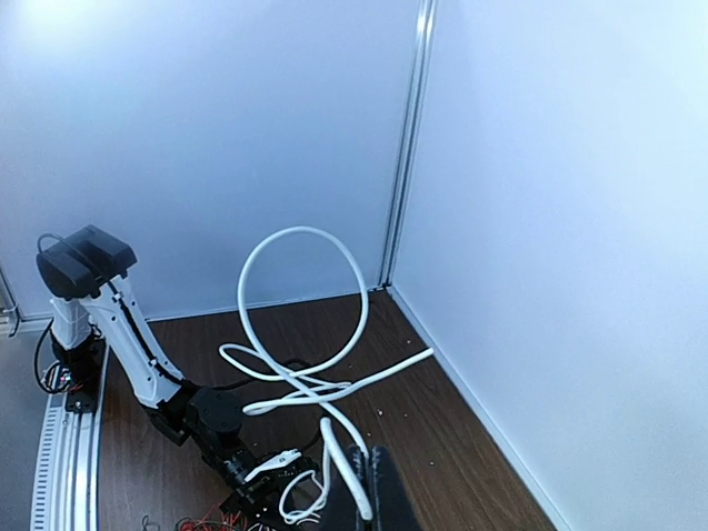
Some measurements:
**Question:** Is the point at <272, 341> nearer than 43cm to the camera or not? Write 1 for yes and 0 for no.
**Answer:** 0

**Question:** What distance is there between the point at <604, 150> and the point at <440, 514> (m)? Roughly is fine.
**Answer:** It comes to 0.59m.

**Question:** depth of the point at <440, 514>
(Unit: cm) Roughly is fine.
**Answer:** Looks like 50cm.

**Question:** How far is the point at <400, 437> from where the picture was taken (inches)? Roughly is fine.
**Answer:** Somewhere near 25in.

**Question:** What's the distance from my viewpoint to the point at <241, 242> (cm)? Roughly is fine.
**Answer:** Close to 85cm.

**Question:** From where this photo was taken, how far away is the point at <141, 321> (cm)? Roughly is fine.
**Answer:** Roughly 41cm.

